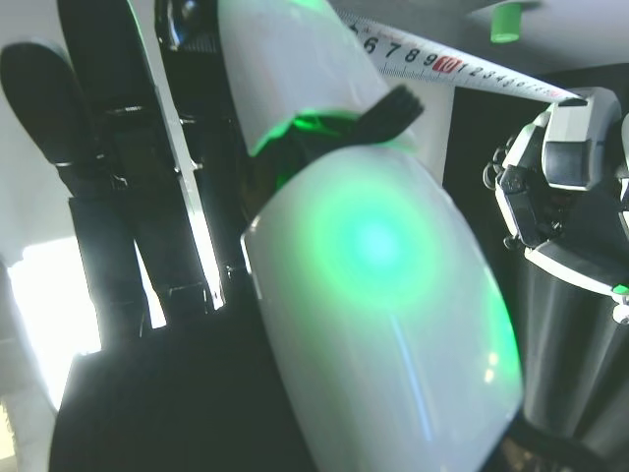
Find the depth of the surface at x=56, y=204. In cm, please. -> About 27.6 centimetres.
